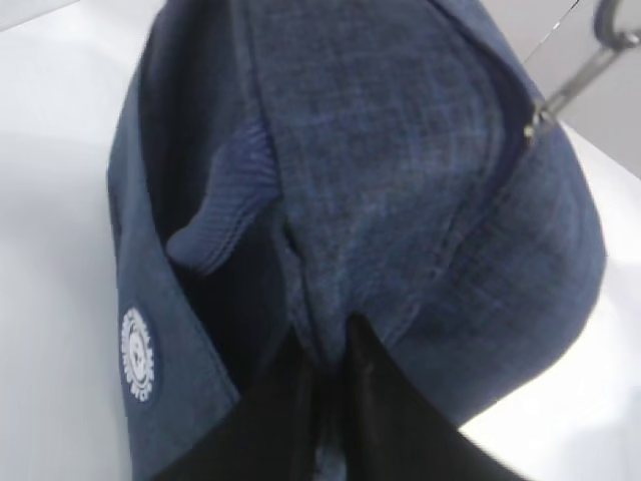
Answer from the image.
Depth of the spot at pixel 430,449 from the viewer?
Approx. 68 millimetres.
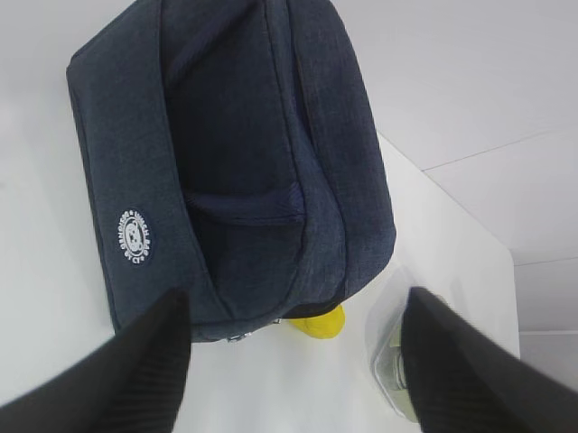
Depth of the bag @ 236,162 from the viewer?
Approx. 233 millimetres.
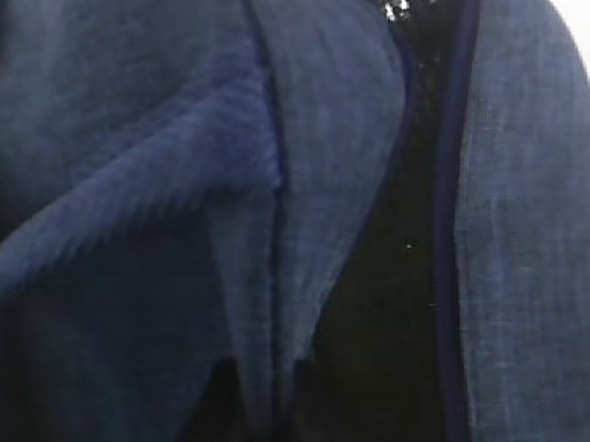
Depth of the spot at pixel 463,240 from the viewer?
Approx. 109 millimetres.
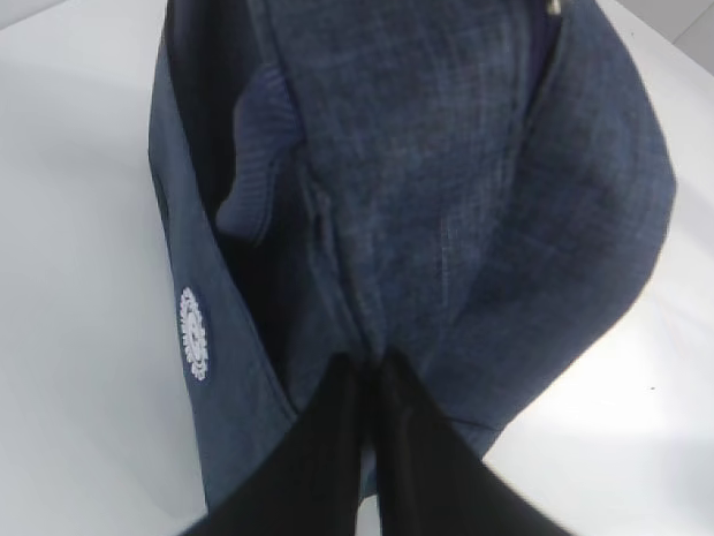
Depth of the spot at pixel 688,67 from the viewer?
Approx. 570 millimetres.
